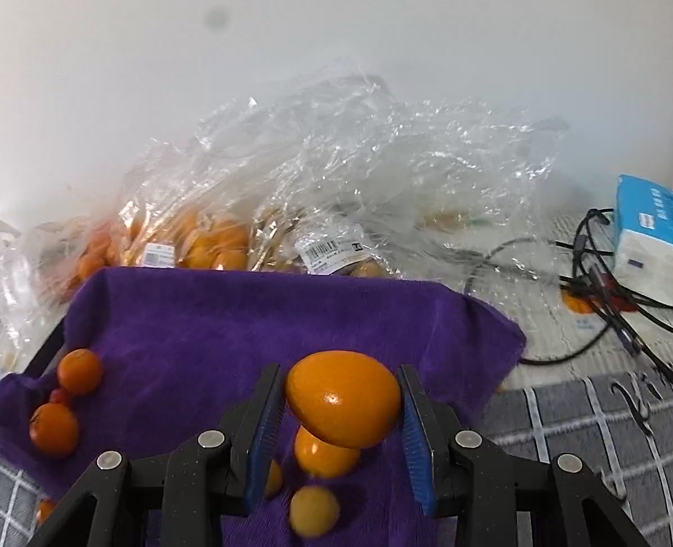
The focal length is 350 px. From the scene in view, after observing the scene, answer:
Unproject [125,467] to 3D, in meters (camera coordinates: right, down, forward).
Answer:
(-0.049, 0.044, 0.060)

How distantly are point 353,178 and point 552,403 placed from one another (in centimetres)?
22.5

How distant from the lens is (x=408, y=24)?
25.7 centimetres

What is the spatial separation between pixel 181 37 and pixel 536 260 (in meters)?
0.407

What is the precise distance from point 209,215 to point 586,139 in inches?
16.12

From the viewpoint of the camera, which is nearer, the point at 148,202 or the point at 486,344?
the point at 486,344

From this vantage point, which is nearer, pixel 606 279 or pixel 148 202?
pixel 606 279

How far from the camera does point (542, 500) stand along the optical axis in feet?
0.191

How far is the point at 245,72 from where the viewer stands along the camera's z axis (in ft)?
0.985

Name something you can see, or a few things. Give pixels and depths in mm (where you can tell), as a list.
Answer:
- smooth oval kumquat-like orange fruit (344, 397): 95 mm
- blue tissue pack (656, 245)

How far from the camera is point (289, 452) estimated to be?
0.559 ft

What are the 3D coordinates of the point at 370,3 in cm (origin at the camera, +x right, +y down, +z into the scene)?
(3.0, -25.1, 24.8)

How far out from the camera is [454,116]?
23.5 cm

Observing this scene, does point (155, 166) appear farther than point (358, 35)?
Yes

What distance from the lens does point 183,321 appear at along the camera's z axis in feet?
0.879

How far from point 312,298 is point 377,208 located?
9.2cm

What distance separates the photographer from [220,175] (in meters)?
0.321

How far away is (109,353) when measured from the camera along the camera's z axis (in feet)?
0.813
